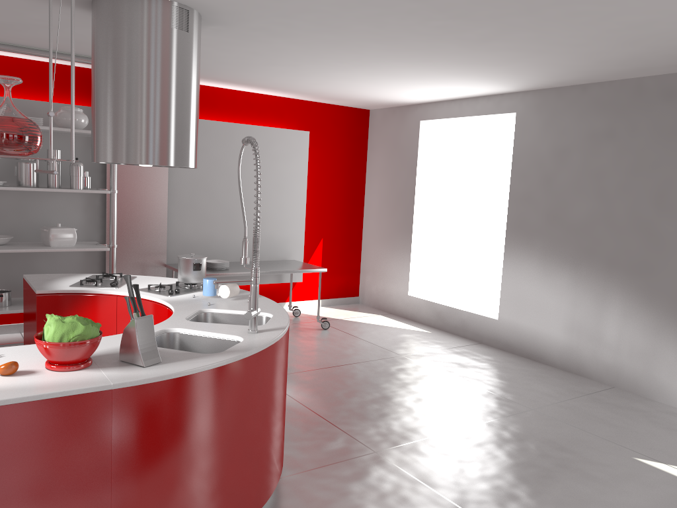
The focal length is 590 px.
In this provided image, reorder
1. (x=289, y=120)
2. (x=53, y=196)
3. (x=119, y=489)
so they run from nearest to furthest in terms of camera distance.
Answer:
(x=119, y=489) < (x=53, y=196) < (x=289, y=120)

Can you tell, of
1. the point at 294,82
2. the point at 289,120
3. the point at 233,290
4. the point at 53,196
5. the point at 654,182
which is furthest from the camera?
the point at 289,120

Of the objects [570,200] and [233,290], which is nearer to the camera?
[233,290]

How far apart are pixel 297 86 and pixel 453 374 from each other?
333 cm

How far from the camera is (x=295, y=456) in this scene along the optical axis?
3.45 meters

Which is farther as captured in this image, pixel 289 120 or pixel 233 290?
pixel 289 120

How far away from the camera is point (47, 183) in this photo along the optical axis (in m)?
5.04

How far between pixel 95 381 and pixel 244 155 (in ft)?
15.6

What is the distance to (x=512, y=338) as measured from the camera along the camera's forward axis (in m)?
5.91

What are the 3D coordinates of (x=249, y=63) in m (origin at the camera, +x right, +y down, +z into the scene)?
(-0.78, -1.66, 5.12)

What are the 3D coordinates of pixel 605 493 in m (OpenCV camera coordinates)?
(1.46, 1.31, 3.20)

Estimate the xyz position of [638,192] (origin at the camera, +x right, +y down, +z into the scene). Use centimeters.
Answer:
(247, -50, 482)

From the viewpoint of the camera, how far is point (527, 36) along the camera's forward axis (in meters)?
3.76

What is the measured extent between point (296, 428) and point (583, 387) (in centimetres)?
261

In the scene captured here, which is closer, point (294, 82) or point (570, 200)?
point (570, 200)

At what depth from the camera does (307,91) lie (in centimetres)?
650

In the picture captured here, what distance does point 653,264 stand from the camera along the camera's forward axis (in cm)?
473

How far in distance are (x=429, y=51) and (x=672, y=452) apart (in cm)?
318

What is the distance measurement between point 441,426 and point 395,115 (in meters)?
4.41

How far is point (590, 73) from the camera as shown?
4.74 meters

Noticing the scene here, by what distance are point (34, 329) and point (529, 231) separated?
434cm

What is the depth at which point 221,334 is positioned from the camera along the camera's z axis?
8.93 ft

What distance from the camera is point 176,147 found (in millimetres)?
3534
